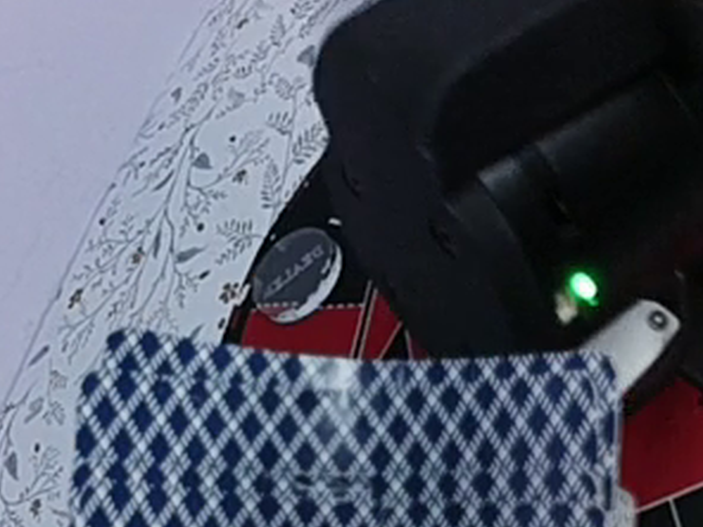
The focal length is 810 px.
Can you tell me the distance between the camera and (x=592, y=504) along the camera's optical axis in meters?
0.071

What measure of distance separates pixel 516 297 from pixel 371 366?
0.051 metres

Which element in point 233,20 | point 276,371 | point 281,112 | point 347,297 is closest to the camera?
point 276,371

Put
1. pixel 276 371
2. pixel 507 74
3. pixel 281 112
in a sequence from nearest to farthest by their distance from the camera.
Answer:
pixel 276 371, pixel 507 74, pixel 281 112

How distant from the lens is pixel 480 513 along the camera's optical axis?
7.1 centimetres

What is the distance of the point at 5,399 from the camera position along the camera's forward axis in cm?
63.2

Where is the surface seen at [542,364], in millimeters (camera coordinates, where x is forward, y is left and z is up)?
(75, -18, -9)

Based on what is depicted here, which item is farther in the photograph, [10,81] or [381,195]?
[10,81]

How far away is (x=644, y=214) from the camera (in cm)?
12.6

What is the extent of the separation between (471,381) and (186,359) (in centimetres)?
2.7

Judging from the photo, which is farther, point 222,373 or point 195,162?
point 195,162

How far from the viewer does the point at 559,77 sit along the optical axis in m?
0.117

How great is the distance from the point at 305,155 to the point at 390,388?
49.0cm

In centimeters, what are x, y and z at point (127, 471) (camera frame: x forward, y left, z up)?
(7.3, 2.1, -1.9)

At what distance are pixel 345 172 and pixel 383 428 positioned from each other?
0.081 metres

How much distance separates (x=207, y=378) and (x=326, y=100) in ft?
0.241

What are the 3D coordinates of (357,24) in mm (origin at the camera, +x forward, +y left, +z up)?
(127, -1, 39)

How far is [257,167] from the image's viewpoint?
1.914 ft

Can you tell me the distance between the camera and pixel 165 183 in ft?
2.148

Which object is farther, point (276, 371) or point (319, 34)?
point (319, 34)

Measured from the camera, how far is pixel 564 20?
0.369 ft

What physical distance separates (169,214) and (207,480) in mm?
568

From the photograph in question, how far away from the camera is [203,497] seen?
0.072 meters
